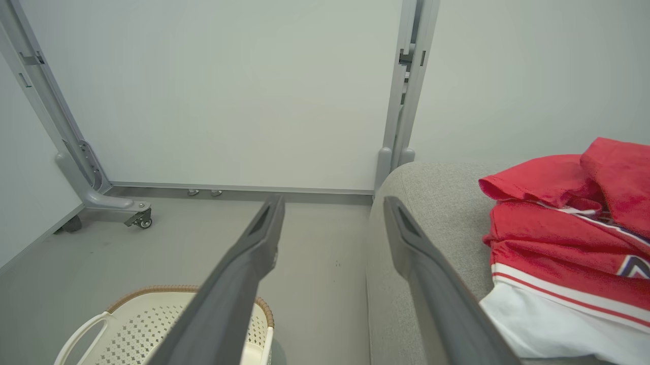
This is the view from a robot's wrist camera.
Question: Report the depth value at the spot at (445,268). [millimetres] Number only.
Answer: 73

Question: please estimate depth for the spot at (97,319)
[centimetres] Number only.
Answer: 36.9

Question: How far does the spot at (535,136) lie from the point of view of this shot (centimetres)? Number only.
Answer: 66.7

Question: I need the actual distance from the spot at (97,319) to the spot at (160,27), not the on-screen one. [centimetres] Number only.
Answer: 61.7

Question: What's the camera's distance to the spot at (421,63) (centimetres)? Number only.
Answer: 59.5

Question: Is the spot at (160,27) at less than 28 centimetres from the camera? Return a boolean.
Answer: false

